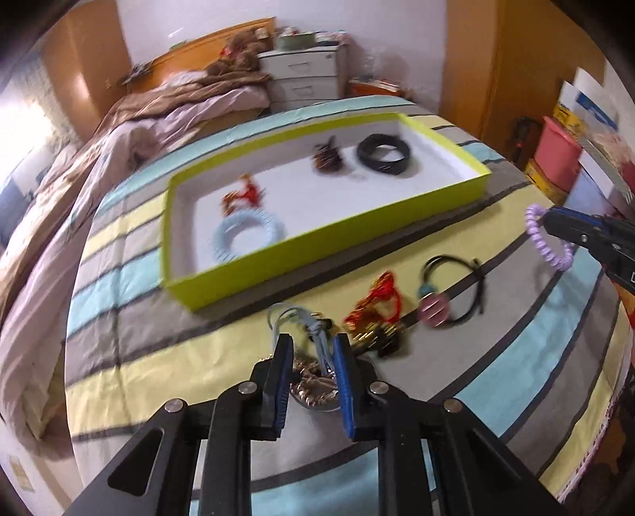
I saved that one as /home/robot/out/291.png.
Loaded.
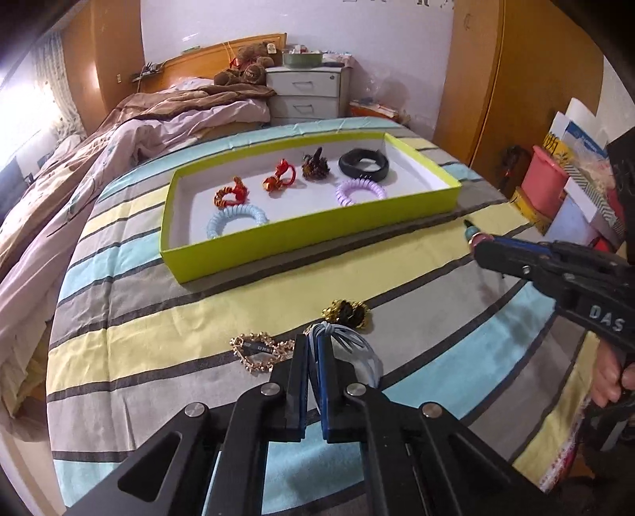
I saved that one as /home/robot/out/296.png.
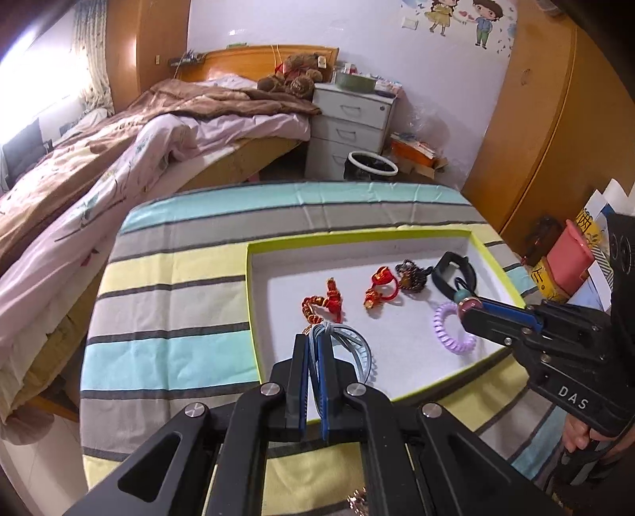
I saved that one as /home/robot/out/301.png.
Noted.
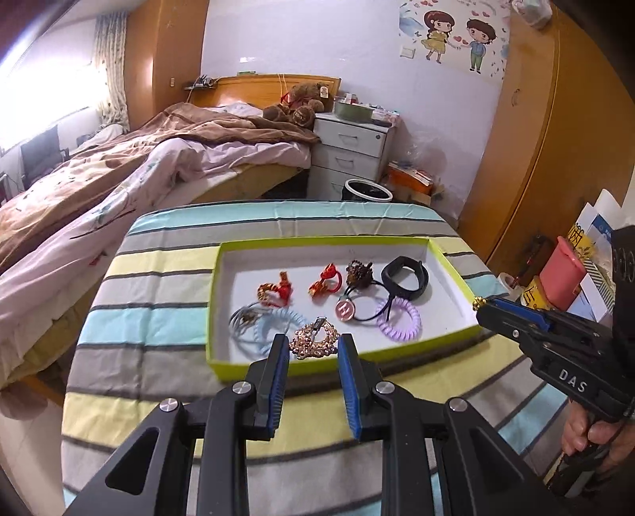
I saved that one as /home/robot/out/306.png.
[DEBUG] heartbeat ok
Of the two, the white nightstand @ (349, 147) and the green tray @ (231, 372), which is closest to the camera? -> Depth-wise, of the white nightstand @ (349, 147) and the green tray @ (231, 372), the nearer is the green tray.
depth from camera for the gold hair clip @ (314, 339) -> The gold hair clip @ (314, 339) lies at roughly 14.9 cm from the camera.
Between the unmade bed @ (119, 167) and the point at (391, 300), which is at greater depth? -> Comparing how far the unmade bed @ (119, 167) and the point at (391, 300) are from the camera, the farther is the unmade bed @ (119, 167).
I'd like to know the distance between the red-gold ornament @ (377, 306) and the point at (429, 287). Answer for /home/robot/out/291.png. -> Between the red-gold ornament @ (377, 306) and the point at (429, 287), the distance is 3.6 cm.
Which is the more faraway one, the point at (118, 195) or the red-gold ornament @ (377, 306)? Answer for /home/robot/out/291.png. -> Between the point at (118, 195) and the red-gold ornament @ (377, 306), the object deeper in the scene is the point at (118, 195).
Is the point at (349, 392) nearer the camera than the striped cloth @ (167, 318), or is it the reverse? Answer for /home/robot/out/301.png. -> For the point at (349, 392) versus the striped cloth @ (167, 318), closer to the camera is the point at (349, 392).
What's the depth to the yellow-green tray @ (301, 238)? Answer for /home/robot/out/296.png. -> The range from the camera to the yellow-green tray @ (301, 238) is 18.1 cm.
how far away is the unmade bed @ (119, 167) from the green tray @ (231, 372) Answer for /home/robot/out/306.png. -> Measured in 3D, the distance from the green tray @ (231, 372) to the unmade bed @ (119, 167) is 92.1 cm.
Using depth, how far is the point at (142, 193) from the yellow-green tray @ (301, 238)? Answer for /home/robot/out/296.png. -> From the point at (142, 193) to the yellow-green tray @ (301, 238) it is 25.4 cm.
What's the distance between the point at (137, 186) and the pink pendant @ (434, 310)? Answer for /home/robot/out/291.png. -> The segment joining the point at (137, 186) and the pink pendant @ (434, 310) has a length of 38.9 cm.
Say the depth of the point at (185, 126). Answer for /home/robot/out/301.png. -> The camera depth at the point at (185, 126) is 53.0 cm.
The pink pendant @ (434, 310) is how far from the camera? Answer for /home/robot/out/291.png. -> In camera coordinates, the pink pendant @ (434, 310) has a depth of 13.2 cm.
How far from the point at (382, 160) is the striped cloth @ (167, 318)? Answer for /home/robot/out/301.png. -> The striped cloth @ (167, 318) and the point at (382, 160) are 119.4 cm apart.
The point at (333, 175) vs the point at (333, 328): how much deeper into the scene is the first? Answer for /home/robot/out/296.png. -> The extra depth of the point at (333, 175) over the point at (333, 328) is 12.3 cm.
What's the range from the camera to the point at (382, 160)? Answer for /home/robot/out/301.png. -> From the lens, the point at (382, 160) is about 108.8 cm away.
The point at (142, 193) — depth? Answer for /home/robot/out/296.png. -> The point at (142, 193) has a depth from the camera of 25.9 cm.
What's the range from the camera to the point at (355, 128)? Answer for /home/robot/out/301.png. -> The point at (355, 128) is at a depth of 104.5 cm.
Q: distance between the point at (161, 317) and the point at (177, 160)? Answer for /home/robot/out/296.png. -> The Euclidean distance from the point at (161, 317) to the point at (177, 160) measures 28.7 cm.
